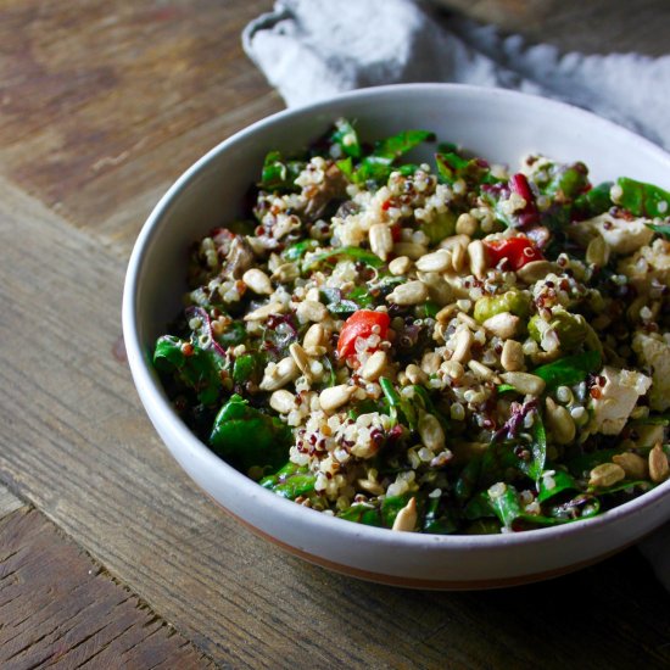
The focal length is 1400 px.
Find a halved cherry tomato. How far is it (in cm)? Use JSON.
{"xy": [513, 252], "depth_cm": 52.4}
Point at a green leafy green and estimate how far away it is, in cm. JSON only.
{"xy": [250, 436], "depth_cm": 49.3}
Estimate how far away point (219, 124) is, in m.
0.716
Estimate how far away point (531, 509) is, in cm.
46.8
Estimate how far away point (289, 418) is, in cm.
49.8
